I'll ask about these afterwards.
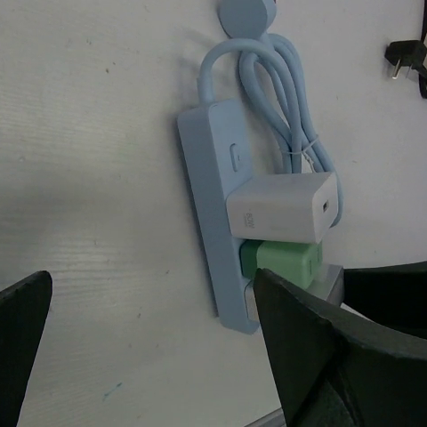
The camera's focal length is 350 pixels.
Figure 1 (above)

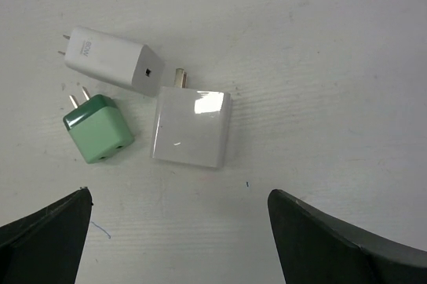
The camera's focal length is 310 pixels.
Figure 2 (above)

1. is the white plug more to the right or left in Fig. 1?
right
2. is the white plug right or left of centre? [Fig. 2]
left
